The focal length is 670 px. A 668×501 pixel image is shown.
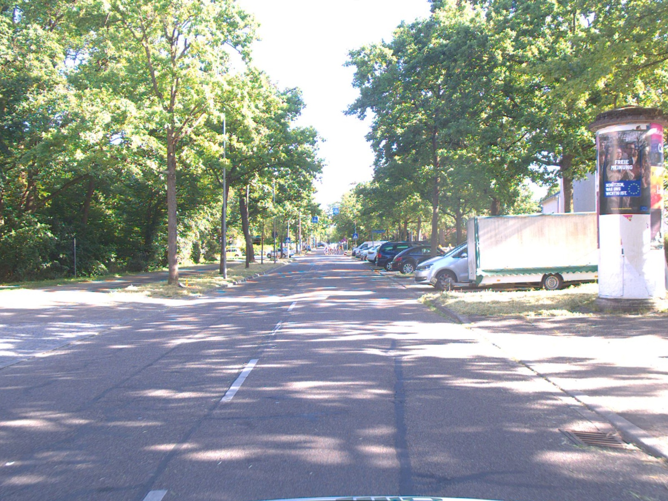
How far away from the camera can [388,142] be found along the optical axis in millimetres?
35348

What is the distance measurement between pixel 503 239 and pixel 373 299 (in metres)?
4.23

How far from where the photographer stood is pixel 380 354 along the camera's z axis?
9856 mm

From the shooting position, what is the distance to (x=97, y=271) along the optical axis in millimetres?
38125

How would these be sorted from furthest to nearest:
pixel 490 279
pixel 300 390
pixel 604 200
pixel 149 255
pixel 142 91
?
pixel 149 255
pixel 142 91
pixel 490 279
pixel 604 200
pixel 300 390

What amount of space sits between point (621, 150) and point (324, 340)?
771cm

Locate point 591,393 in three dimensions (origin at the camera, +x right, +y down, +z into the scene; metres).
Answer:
(2.80, 1.49, 7.25)

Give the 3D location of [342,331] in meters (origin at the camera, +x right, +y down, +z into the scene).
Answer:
(0.16, 1.42, 12.41)

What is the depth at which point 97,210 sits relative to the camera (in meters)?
47.0

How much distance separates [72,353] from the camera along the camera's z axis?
37.4 feet

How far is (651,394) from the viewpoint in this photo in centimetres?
705

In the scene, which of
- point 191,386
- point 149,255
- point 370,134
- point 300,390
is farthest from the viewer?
point 149,255

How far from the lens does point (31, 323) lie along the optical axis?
15.6 m

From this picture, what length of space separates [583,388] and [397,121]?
26.1 m

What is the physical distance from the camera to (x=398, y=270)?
118ft

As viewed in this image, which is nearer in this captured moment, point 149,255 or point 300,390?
point 300,390

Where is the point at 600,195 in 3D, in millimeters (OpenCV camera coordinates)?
(5841, -1153, 14635)

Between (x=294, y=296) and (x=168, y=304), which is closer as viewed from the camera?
(x=168, y=304)

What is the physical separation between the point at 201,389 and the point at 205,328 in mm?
6484

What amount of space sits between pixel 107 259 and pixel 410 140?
19.7m

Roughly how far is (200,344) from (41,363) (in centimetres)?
251

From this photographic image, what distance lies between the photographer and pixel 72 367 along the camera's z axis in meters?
9.94

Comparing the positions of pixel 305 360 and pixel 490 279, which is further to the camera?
pixel 490 279
